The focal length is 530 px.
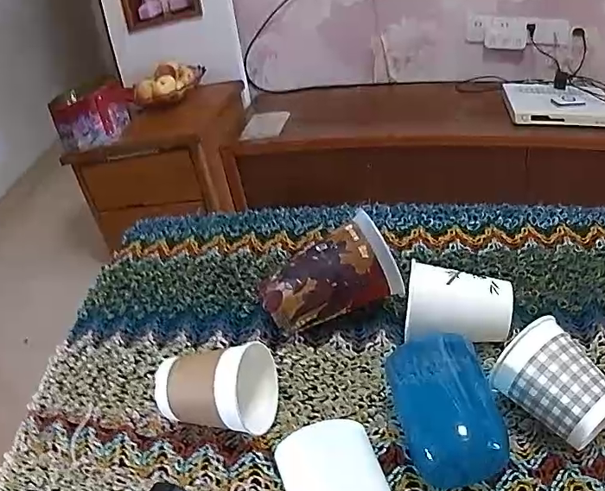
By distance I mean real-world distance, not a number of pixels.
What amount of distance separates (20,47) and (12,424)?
6.417ft

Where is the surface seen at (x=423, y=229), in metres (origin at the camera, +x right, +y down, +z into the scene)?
(0.132, -0.019, 0.580)

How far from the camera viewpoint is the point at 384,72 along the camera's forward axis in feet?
5.641

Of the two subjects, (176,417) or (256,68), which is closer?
(176,417)

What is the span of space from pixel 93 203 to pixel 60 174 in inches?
46.20

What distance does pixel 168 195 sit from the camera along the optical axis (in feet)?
5.101

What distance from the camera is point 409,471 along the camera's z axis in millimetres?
355

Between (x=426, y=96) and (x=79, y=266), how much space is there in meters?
1.352

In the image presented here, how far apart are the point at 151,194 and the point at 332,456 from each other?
1.354 m

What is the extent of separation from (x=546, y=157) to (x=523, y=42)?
459mm

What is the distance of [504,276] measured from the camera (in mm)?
494

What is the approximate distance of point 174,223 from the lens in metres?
0.687

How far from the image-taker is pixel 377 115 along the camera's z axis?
1.549 metres

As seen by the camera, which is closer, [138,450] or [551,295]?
[138,450]

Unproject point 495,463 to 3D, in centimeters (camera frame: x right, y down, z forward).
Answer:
(12.4, 14.3, 31.2)

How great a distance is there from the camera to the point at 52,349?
1.556 m

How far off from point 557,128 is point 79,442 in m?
1.368

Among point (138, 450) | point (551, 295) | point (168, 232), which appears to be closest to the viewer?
point (138, 450)

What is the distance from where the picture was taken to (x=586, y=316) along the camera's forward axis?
1.432ft

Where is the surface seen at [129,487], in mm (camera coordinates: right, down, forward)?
(-151, 189, 390)

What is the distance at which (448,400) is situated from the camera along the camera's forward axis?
335 mm

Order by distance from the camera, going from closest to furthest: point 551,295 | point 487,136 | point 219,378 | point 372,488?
point 372,488 → point 219,378 → point 551,295 → point 487,136

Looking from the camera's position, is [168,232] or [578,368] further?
[168,232]
